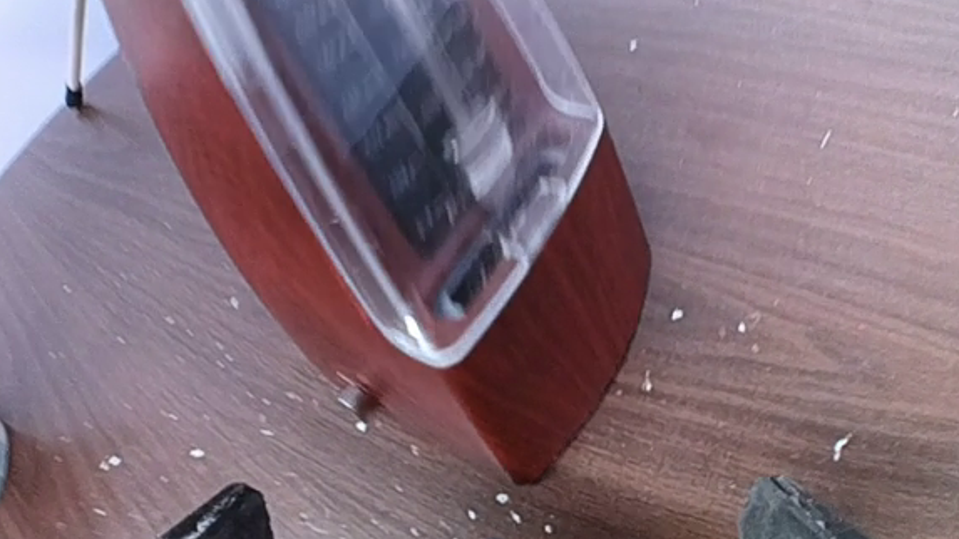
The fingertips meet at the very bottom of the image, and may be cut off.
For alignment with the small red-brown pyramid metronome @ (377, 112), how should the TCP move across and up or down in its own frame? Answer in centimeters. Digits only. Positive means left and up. (2.4, 6.4)
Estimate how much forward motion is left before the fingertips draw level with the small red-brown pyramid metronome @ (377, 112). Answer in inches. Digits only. 1.6
